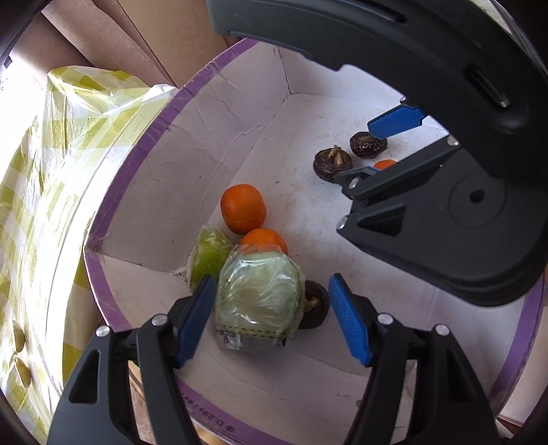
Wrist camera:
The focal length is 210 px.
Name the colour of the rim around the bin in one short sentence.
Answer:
The rim of the bin is purple.
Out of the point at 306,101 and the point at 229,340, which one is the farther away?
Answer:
The point at 306,101 is farther.
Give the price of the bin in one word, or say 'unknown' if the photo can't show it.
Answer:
Unknown
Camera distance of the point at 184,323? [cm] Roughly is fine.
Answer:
Maybe 7 centimeters.
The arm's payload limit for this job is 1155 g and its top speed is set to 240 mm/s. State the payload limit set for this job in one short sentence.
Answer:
The payload limit is 1155 g.
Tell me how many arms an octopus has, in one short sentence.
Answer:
An octopus has eight arms.
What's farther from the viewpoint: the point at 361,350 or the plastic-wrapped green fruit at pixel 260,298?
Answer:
My answer is the plastic-wrapped green fruit at pixel 260,298.
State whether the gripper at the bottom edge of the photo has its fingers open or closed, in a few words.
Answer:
Open, with fingers apart.
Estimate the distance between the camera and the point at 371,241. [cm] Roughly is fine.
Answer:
It's about 6 centimeters away.
